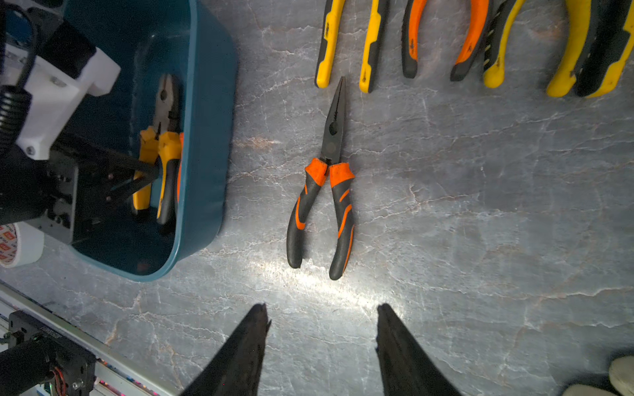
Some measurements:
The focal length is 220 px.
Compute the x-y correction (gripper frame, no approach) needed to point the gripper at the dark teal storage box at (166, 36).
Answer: left: 17.5 cm; up: 12.3 cm
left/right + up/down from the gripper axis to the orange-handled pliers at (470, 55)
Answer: right: 10.6 cm; up: 9.9 cm
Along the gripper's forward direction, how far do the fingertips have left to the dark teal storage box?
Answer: approx. 23.3 cm
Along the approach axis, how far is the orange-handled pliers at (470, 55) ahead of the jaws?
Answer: approx. 11.9 cm
